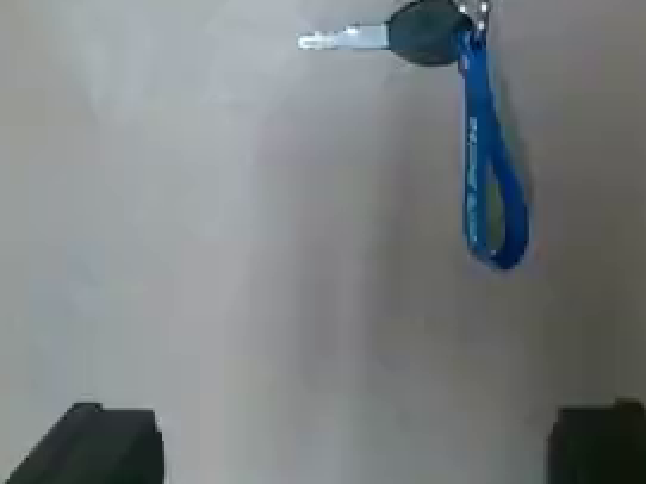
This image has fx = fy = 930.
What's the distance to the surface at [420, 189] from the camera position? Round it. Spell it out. thirty-seven centimetres
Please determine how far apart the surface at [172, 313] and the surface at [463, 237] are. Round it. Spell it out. twelve centimetres
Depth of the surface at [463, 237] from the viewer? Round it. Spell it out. thirty-eight centimetres
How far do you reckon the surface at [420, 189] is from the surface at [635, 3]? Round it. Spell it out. eleven centimetres
